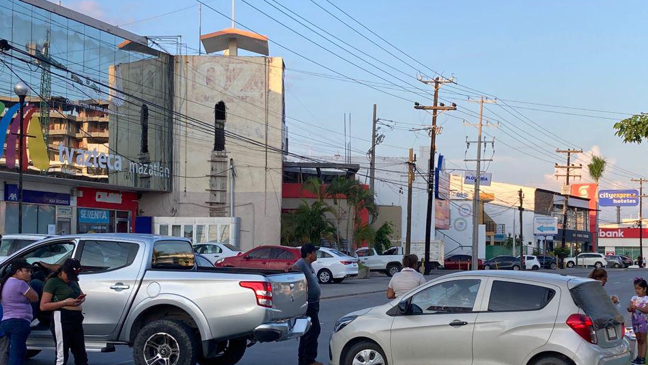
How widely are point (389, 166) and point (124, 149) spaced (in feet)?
124

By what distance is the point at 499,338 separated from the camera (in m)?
10.8

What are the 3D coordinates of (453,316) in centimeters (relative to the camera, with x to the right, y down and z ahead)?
(165, 169, 1119)

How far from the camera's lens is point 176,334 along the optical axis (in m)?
11.8

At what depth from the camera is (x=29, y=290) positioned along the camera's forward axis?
36.0ft

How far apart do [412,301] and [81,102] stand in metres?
32.3

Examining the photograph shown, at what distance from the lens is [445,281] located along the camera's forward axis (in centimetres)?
1158

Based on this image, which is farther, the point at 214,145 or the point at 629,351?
the point at 214,145

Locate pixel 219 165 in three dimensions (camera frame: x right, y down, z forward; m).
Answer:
(-6.05, -1.00, 52.13)

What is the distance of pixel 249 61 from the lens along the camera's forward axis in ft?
171

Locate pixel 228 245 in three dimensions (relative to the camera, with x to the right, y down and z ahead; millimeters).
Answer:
(-4588, 3011, 43027)

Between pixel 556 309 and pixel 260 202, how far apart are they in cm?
4293

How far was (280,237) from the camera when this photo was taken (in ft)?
183

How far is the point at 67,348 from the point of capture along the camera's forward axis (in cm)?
1075

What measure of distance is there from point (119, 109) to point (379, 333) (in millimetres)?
35337

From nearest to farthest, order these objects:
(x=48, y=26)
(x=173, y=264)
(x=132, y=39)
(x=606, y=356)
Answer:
(x=606, y=356) < (x=173, y=264) < (x=48, y=26) < (x=132, y=39)

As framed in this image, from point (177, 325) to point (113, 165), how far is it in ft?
109

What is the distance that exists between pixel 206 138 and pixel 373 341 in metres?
41.2

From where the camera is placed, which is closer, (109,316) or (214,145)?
(109,316)

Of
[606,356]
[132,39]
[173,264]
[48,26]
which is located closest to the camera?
[606,356]

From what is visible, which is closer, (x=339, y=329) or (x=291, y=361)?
(x=339, y=329)

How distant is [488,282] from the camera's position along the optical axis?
442 inches

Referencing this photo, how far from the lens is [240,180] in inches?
2079
